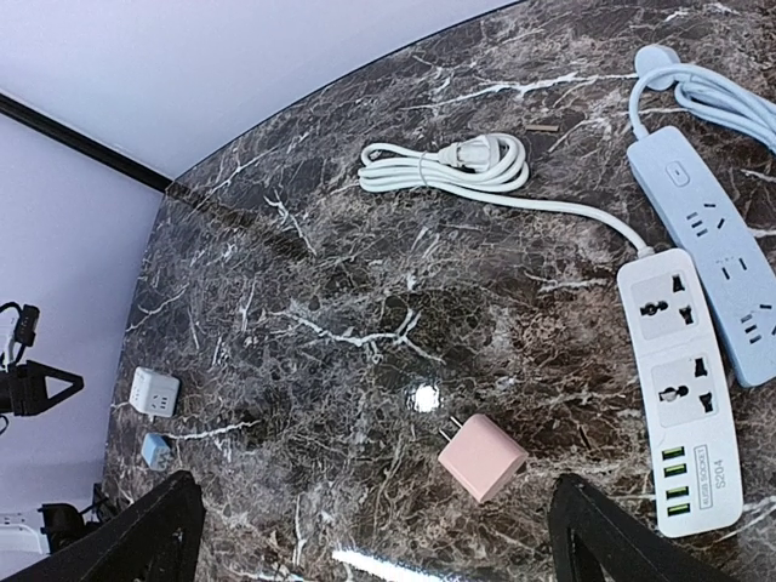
If this photo were flipped top-to-bottom, would the white power strip at 678,404 be to the left or right of the pink plug? Answer: right
Which edge should a side-to-side scan start from, left or right, if the blue power strip at 726,270 is meant to come after the pink plug? Answer: left
Seen from the camera, would moving leftward make the gripper's sideways miss of the white power strip at 678,404 worse? Answer: yes
Reading the image from its top edge downward, does the blue power strip at 726,270 come after the pink plug? Answer: no
Would the blue power strip at 726,270 have to move leftward in the picture to reach its centre? Answer: yes
